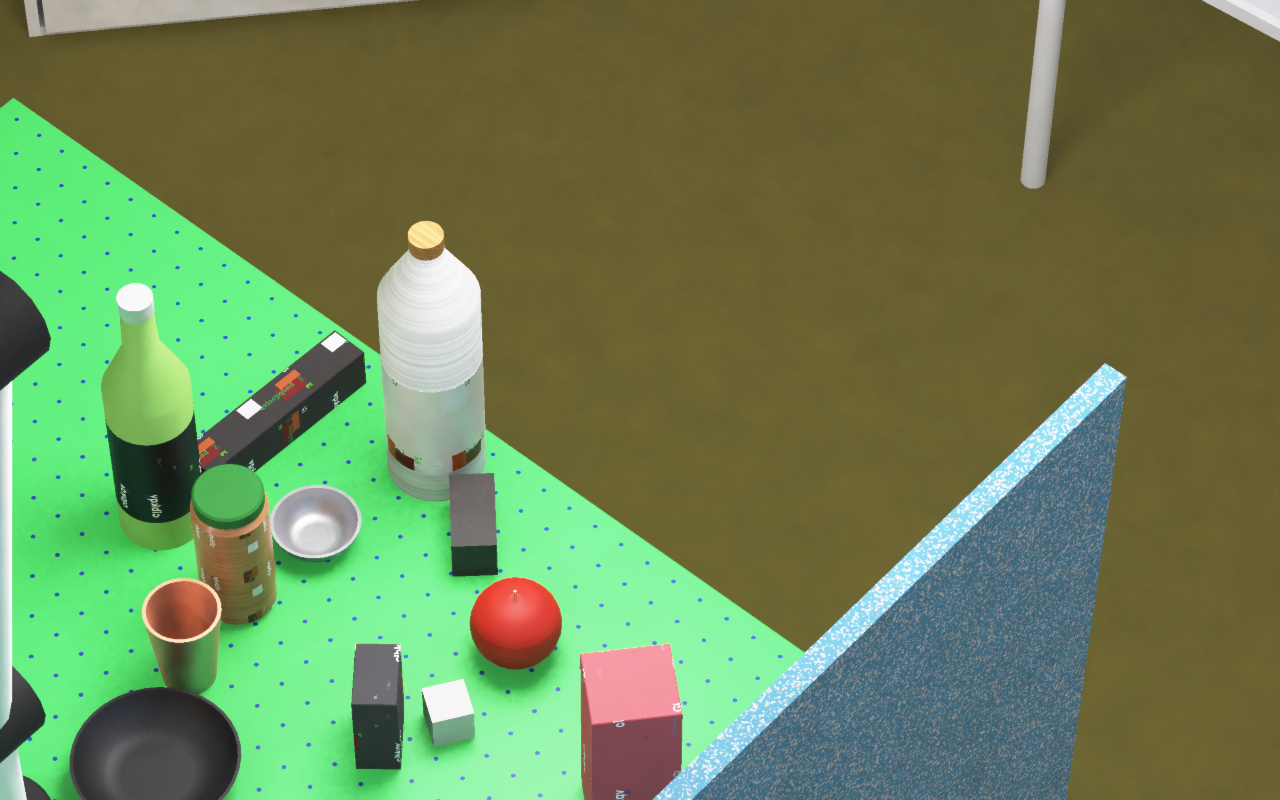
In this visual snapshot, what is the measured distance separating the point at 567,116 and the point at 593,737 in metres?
1.703

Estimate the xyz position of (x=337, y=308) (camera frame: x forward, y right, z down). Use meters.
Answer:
(5.073, -0.337, -0.102)

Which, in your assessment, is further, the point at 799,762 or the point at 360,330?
the point at 360,330

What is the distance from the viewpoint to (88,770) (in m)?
3.821

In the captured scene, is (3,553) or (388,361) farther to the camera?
(388,361)

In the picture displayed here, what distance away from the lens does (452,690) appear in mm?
3847

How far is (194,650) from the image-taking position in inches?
150.51

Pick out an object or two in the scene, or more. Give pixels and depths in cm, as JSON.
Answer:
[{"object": "box", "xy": [629, 723], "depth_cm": 365.0}, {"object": "bottle", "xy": [150, 429], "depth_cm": 384.8}]

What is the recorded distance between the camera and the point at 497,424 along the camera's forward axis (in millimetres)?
4973

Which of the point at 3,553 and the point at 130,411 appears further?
the point at 130,411

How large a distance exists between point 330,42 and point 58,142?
3.534 ft

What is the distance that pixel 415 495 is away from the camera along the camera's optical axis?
4.015 m

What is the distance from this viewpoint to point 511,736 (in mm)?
3862

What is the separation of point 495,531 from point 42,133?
66.3 cm

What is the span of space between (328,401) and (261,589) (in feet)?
0.766

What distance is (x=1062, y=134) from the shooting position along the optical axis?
5239mm

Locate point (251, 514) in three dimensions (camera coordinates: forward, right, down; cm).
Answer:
(382.0, -32.5, 9.6)

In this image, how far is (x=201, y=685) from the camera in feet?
12.721
